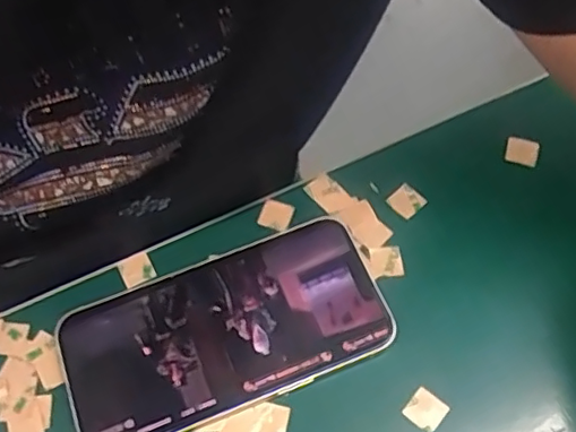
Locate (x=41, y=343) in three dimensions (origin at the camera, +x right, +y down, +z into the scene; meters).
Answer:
(-0.115, 0.060, 0.300)

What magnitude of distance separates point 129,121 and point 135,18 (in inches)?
2.21

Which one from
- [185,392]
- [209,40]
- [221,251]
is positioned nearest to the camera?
[209,40]

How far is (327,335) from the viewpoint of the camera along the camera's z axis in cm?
29.0

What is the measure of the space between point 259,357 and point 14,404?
0.112 m

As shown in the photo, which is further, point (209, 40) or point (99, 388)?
point (99, 388)

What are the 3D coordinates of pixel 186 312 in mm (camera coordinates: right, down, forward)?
(-47, 45, 298)

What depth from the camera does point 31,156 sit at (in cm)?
29.3

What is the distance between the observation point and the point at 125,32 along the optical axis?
245 mm

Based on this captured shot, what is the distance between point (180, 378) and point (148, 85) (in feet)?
0.418

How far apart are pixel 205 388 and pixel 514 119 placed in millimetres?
214

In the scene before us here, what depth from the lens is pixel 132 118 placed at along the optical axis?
0.282 m

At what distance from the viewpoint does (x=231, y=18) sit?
0.812 ft

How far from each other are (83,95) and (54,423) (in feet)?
0.474

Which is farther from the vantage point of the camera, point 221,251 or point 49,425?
point 221,251

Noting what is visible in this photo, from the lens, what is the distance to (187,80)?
0.268 meters

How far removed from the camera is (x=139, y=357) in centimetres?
28.9

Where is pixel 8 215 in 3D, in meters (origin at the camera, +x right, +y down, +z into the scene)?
(-0.134, 0.000, 0.307)

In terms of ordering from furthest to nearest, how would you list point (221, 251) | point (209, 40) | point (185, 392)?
1. point (221, 251)
2. point (185, 392)
3. point (209, 40)

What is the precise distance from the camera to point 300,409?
0.286m

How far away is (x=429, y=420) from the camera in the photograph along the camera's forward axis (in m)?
0.281

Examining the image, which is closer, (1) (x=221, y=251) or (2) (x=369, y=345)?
(2) (x=369, y=345)

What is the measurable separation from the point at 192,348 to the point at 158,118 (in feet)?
0.340
